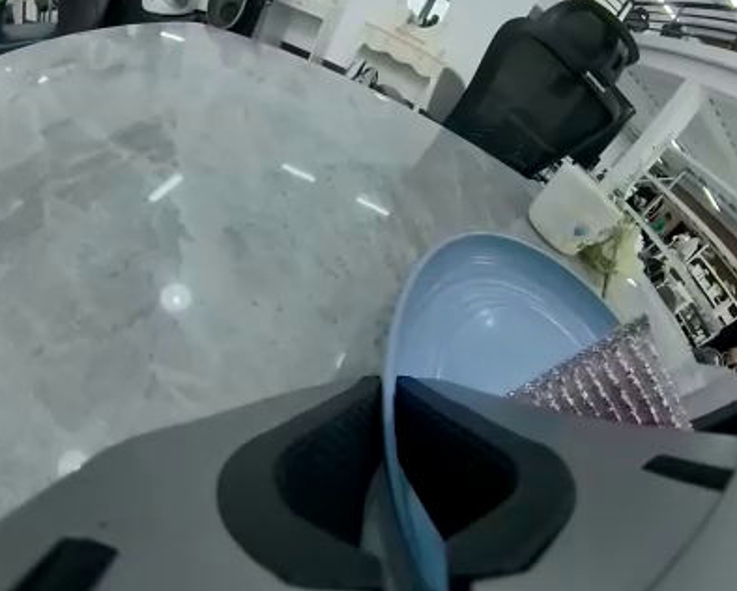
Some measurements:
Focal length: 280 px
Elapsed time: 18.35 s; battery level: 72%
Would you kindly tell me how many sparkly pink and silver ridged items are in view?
There is one sparkly pink and silver ridged item.

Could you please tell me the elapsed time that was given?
The elapsed time given was 18.35 s.

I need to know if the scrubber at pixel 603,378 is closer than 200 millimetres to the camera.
yes

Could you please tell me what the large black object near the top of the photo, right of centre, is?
It is a black office chair.

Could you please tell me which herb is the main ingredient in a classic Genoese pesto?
Basil

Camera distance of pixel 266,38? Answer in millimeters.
2157

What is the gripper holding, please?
The rim of a blue dish

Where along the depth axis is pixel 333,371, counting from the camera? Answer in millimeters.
127

